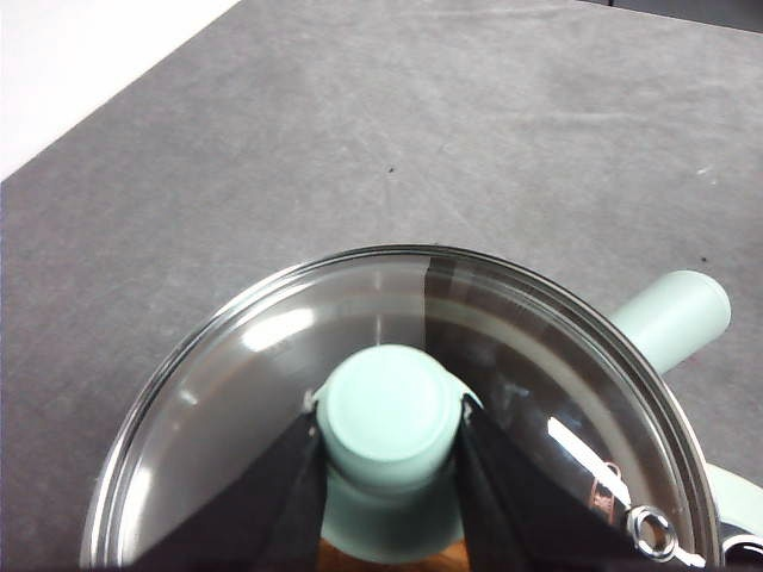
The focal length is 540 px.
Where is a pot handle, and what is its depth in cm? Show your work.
Pixel: (682, 312)
Edges: (651, 284), (699, 347)
Size in the image = √((699 − 651)² + (347 − 284)²) = 79 px
True size ≈ 3.1 cm
Distance from the camera = focal length × true size ÷ size in the image = 540 × 3.1 ÷ 79 = 21.2 cm
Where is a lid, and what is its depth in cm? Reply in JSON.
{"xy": [576, 398], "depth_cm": 15.9}
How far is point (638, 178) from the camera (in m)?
0.45
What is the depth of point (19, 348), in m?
0.34
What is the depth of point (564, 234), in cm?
40.6
